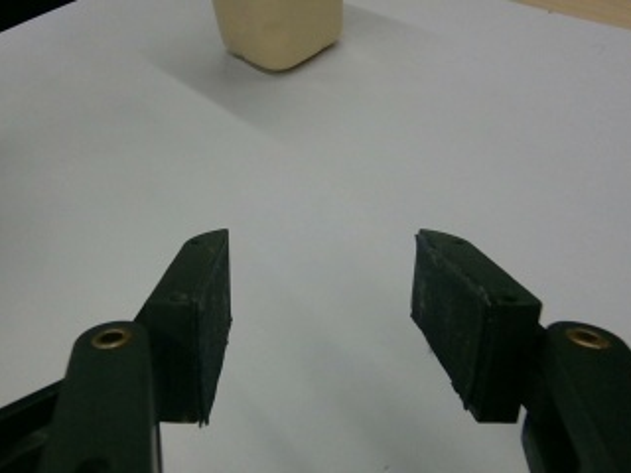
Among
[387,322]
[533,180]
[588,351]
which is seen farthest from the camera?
[533,180]

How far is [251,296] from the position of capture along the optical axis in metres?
0.210

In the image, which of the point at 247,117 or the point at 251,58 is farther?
the point at 251,58

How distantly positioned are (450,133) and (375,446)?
193 mm

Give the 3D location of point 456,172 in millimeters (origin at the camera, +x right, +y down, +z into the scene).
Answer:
(81, -37, 254)

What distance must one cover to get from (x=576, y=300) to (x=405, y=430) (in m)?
0.099

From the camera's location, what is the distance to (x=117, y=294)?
216 millimetres

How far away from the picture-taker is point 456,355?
0.272ft

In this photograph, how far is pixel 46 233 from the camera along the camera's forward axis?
0.247 metres

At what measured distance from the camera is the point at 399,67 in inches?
12.87

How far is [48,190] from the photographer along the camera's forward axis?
0.271 metres

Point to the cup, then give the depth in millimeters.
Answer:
(279, 30), 298 millimeters

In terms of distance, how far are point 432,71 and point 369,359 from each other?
0.228 metres

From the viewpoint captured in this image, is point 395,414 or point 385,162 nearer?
point 395,414

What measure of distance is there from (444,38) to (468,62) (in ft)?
0.128

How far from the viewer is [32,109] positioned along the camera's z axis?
0.334 metres

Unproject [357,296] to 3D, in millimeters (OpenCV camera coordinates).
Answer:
(20, 29, 207)

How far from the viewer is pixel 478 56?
32.8cm
